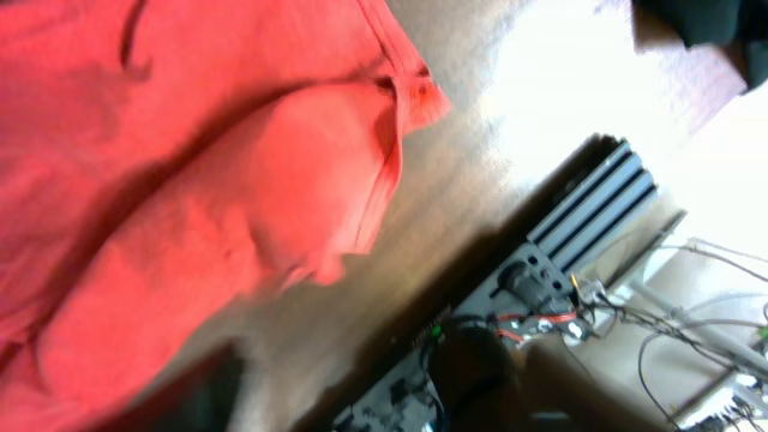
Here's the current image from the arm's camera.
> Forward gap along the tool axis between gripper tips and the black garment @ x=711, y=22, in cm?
21.4 centimetres
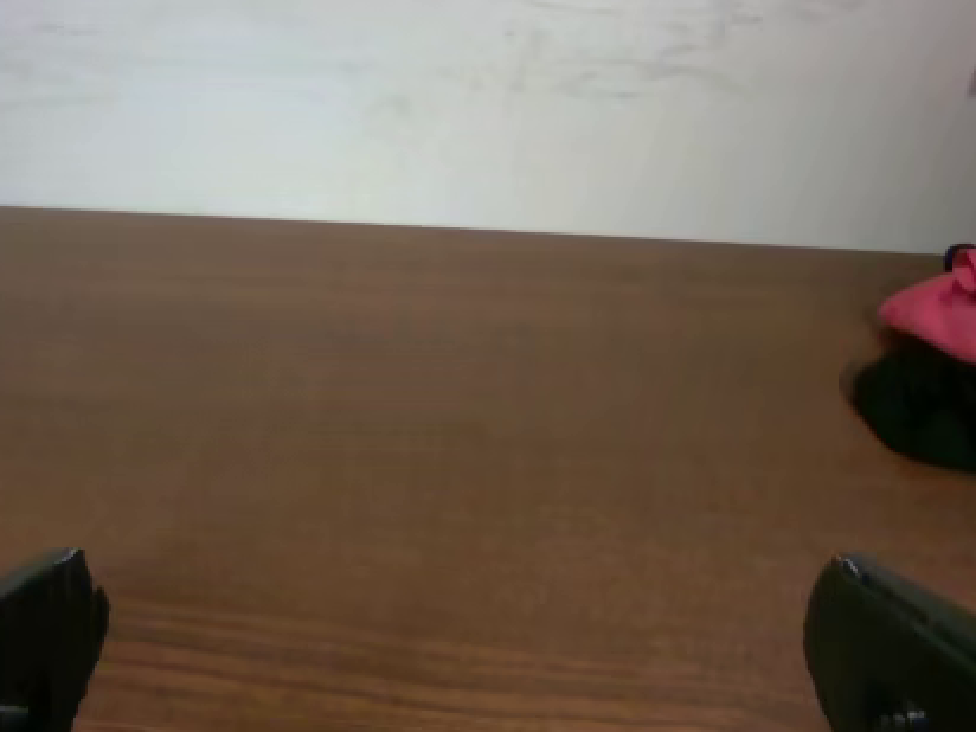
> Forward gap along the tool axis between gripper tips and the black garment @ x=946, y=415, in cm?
26.9 centimetres
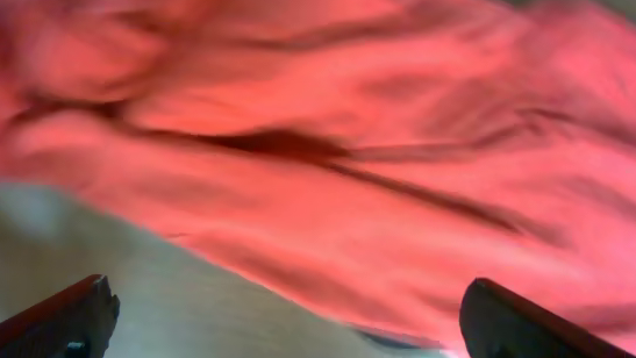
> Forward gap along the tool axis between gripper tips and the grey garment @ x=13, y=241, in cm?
15.8 centimetres
